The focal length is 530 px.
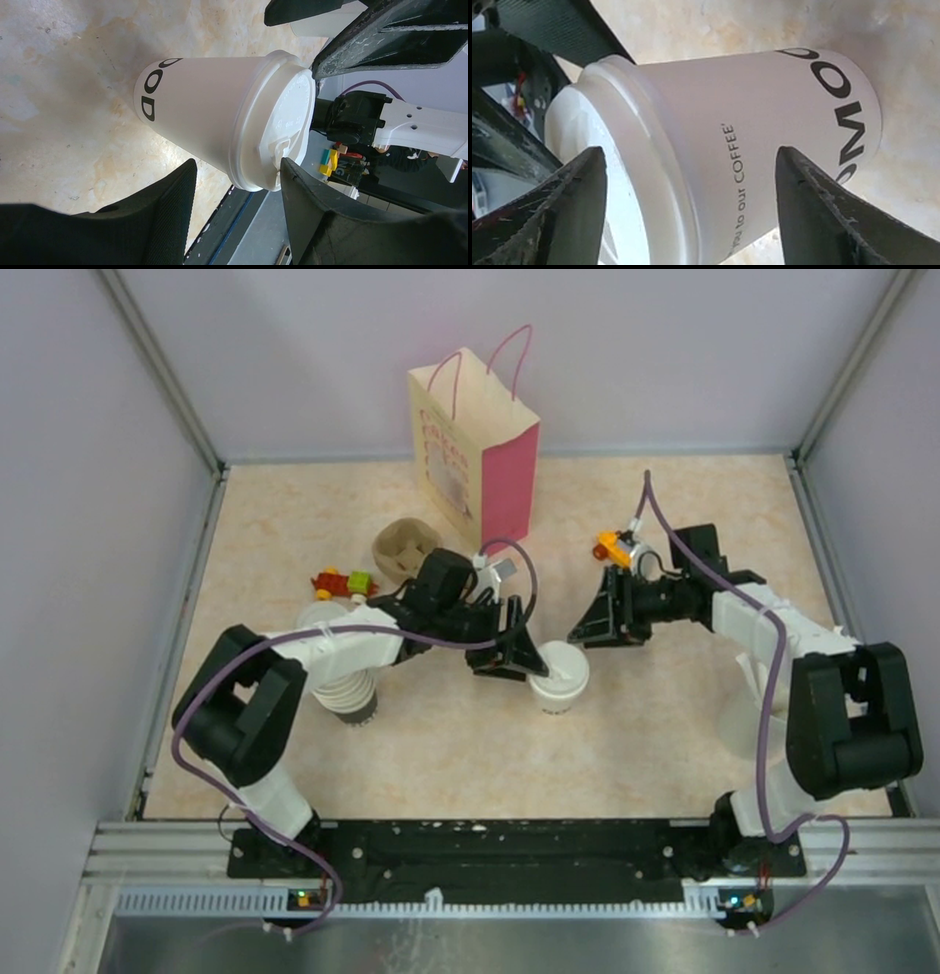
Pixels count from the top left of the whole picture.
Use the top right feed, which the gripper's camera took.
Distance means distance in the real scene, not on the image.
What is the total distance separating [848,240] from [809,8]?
177 mm

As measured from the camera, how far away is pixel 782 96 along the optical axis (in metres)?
0.19

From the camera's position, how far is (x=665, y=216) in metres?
0.16

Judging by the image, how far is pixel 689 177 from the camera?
158mm

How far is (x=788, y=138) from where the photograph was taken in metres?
0.19

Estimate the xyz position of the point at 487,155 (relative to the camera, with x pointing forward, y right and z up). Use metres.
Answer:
(0.201, -0.083, -0.008)

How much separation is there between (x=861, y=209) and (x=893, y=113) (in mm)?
134

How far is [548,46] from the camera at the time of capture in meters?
0.24

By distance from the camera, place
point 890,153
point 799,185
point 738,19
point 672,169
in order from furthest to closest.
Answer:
point 738,19 > point 890,153 > point 672,169 > point 799,185

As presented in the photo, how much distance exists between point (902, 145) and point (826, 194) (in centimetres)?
13.1

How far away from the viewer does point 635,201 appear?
0.16m

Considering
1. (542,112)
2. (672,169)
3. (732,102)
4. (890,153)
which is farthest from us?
(542,112)

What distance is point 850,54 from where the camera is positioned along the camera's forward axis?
0.764ft

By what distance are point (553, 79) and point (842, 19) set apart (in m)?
0.37

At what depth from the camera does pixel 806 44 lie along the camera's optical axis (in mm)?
253

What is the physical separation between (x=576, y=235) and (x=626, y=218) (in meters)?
0.06

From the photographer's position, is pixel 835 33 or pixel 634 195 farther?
pixel 835 33

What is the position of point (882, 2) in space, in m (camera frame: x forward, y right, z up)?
(0.213, 0.072, 0.053)

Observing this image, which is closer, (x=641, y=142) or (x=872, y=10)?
(x=641, y=142)

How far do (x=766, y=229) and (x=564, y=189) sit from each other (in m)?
0.10

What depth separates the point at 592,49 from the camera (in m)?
0.23

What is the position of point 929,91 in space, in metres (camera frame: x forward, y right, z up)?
(0.208, 0.088, 0.016)
